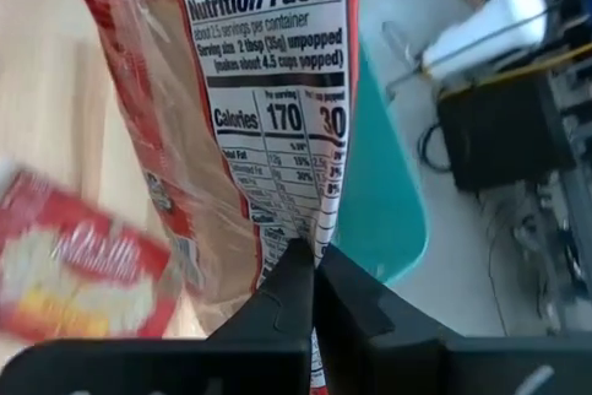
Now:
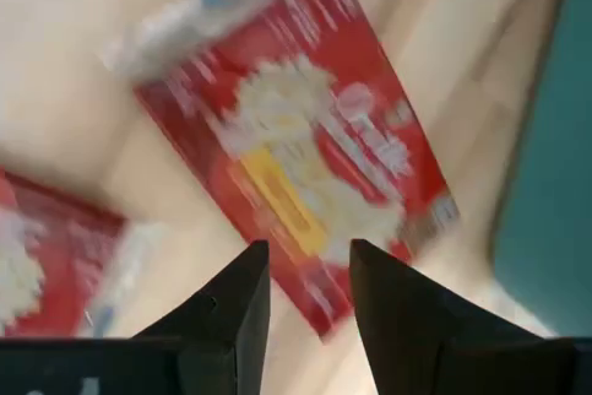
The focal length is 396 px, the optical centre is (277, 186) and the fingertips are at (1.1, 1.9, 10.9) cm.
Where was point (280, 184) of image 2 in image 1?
[57, 303]
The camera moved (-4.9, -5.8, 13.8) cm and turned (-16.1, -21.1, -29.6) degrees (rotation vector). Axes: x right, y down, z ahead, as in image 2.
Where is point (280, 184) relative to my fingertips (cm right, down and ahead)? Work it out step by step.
Match in image 1: (57, 303)
Lens distortion: small
Corrected for the turn = (57, 303) rotated by (16.1, 21.1, 29.6) degrees = (220, 113)
Disparity in y = 113 - 184 = -71 px
Pixels from centre = 113 - 186 = -73 px
Depth = (focal length * move down - pixels from centre * move ahead) / disparity = (396 * (-5.8) - (-73) * 13.8) / (-71) = (-2296.8 - (-1007.4)) / (-71) = -1289.4 / (-71) = 18.2 cm
Right of the camera = (x - centre x) * depth / focal length = (280 - 277) * 18.2 / 396 = 0.1 cm
Down from the camera = (y - centre y) * depth / focal length = (184 - 186) * 18.2 / 396 = -0.1 cm
Offset = (right, down, depth) - fingertips = (0.1, -0.1, 18.2) - (1.1, 1.9, 10.9) = (-1.0, -2.0, 7.3) cm
Between the fingers? no
